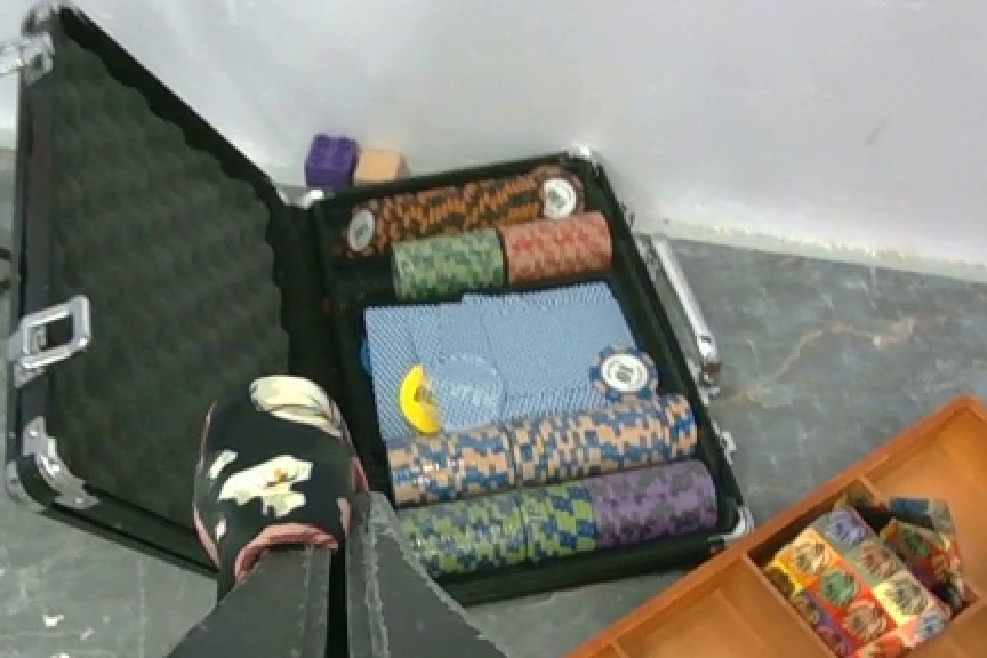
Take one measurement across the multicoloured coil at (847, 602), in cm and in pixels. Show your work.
Actual size ≈ 5.2 cm
Edges: (816, 632), (897, 554)
Size in the image = √((897 - 816)² + (632 - 554)²) = 112 px
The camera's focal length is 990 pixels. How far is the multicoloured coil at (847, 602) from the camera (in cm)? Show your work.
Distance = focal length × actual size / size in the image = 990 × 5.2 / 112 = 46.0 cm
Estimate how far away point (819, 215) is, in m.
0.667
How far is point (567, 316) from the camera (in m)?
0.613
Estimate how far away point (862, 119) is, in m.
0.603
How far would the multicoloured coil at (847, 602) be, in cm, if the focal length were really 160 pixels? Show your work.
Distance = focal length × actual size / size in the image = 160 × 5.2 / 112 = 7.4 cm
